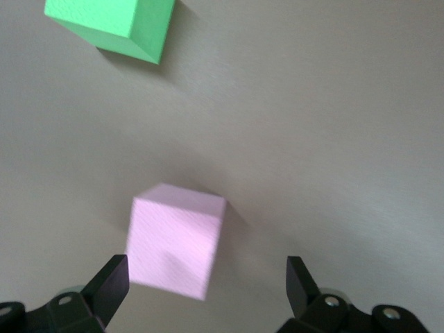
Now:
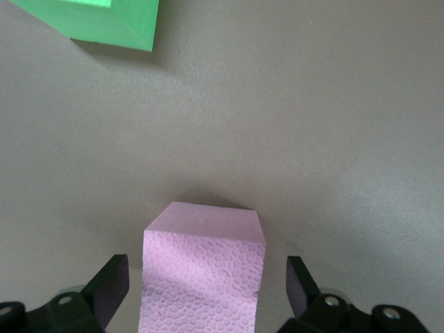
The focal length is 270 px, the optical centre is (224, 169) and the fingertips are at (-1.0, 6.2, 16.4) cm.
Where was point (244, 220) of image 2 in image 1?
[213, 203]
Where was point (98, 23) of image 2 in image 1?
[118, 43]
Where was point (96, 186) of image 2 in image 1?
[103, 165]
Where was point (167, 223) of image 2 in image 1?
[153, 196]
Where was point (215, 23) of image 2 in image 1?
[209, 48]
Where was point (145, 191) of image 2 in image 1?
[140, 173]
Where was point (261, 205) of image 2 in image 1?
[230, 194]
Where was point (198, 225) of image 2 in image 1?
[176, 201]
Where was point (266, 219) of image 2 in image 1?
[233, 206]
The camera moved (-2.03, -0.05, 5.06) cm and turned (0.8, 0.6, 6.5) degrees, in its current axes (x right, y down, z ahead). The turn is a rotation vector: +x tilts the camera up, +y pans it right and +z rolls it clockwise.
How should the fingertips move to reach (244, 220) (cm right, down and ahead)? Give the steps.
In image 1: (213, 203)
Lens distortion: small
With the camera's turn undone = (213, 203) rotated by (-0.8, -0.6, -6.5) degrees = (214, 208)
Shift in x = 214 - 244 = -30 px
Pixels from centre = 214 - 224 = -10 px
Depth = (focal length * move right - pixels from centre * move ahead) / shift = (270 * (-2.03) - (-10) * 5.06) / (-30) = (-548.1 - (-50.6)) / (-30) = -497.5 / (-30) = 16.6 cm
Right of the camera = (x - centre x) * depth / focal length = (244 - 224) * 16.6 / 270 = 1.2 cm
Down from the camera = (y - centre y) * depth / focal length = (220 - 169) * 16.6 / 270 = 3.1 cm
From the fingertips = (right, down, depth) - fingertips = (1.2, 3.1, 16.6) - (-1.0, 6.2, 16.4) = (2.2, -3.1, 0.2) cm
Would closing now pinch that exact spot? no
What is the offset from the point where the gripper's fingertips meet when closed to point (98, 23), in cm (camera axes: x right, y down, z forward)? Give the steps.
In image 1: (118, 43)
Lens distortion: small
With the camera's turn undone = (118, 43) rotated by (-0.8, -0.6, -6.5) degrees = (102, 60)
Shift in y = 60 - 23 = 37 px
Pixels from centre = 60 - 169 = -109 px
Depth = (focal length * move down - pixels from centre * move ahead) / shift = (270 * (-0.05) - (-109) * 5.06) / 37 = (-13.5 - (-551.54)) / 37 = 538.04 / 37 = 14.5 cm
Right of the camera ~ -6.8 cm
Down from the camera ~ -8.0 cm
From the fingertips = (right, down, depth) - fingertips = (-6.8, -8.0, 14.5) - (-1.0, 6.2, 16.4) = (-5.8, -14.2, -1.9) cm
Would closing now pinch that exact spot? no
